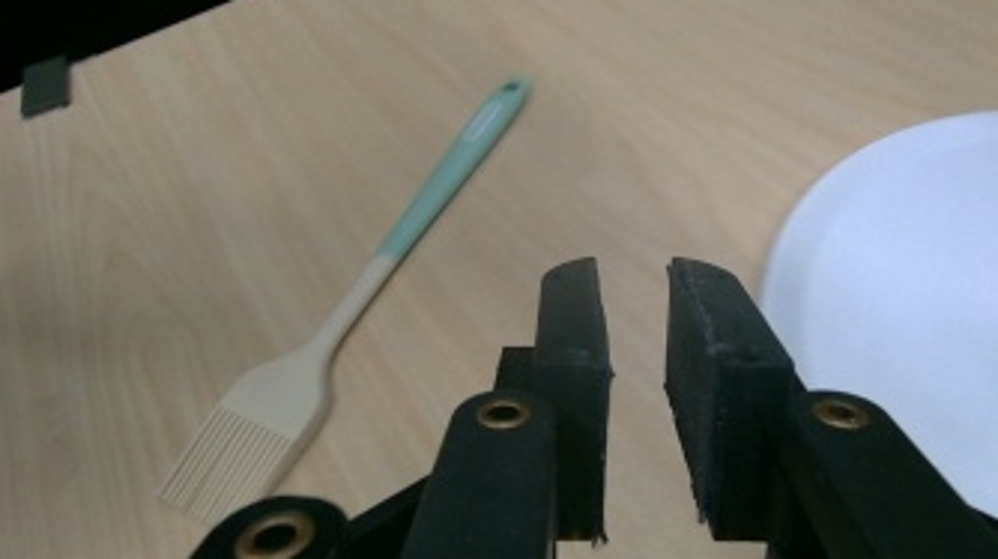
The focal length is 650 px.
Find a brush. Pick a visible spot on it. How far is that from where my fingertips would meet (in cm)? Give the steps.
Where the fingertips would meet: at (629, 309), depth ~ 11.2 cm
Brush: at (288, 396), depth ~ 19.8 cm
Forward = object depth - fingertip depth = 19.8 - 11.2 = 8.6 cm
Right of the fingertips ~ -9.8 cm
Down from the fingertips ~ 3.2 cm
Straight-line distance = sqrt(forward**2 + right**2 + down**2) = sqrt(8.6**2 + (-9.8)**2 + 3.2**2) = 13.4 cm
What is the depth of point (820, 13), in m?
0.304
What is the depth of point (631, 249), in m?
0.229
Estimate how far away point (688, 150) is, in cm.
25.6
